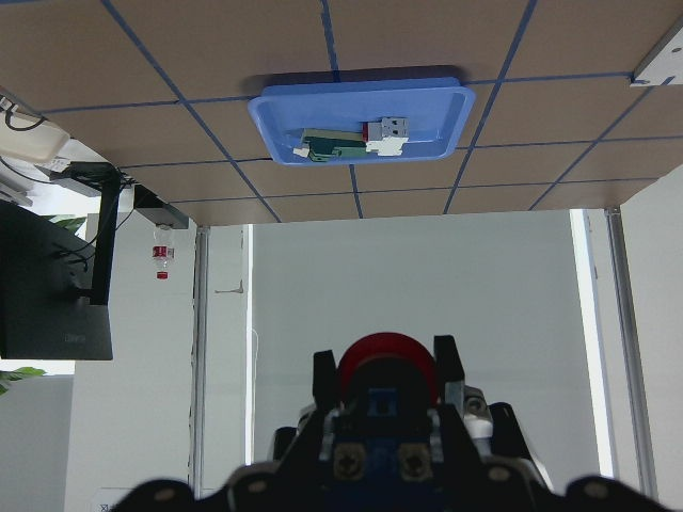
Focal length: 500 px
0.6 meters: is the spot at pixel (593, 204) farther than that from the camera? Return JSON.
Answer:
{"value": true}
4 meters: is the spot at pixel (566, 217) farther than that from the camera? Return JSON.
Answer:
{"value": false}
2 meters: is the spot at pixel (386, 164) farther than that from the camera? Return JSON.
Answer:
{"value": false}
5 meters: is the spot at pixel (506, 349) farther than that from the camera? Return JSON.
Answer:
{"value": false}
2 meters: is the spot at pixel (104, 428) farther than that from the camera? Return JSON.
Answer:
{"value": true}
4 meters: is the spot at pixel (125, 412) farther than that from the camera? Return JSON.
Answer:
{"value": false}
